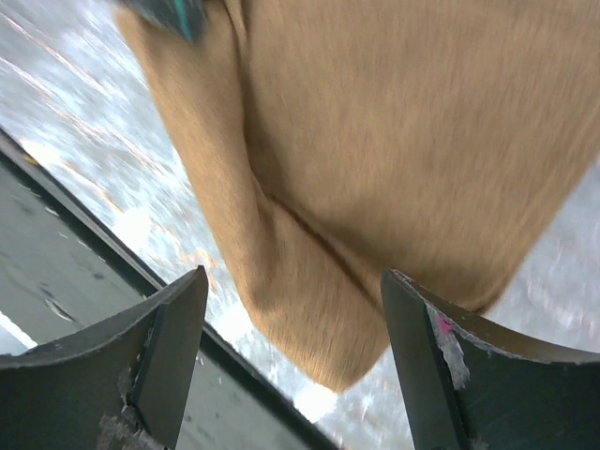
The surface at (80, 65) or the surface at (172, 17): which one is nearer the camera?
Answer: the surface at (172, 17)
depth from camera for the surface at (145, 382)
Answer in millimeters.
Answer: 89 mm
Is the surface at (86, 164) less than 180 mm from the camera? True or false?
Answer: false
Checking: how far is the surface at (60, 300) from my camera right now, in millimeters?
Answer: 282 mm
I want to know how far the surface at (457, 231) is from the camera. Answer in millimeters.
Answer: 204 mm
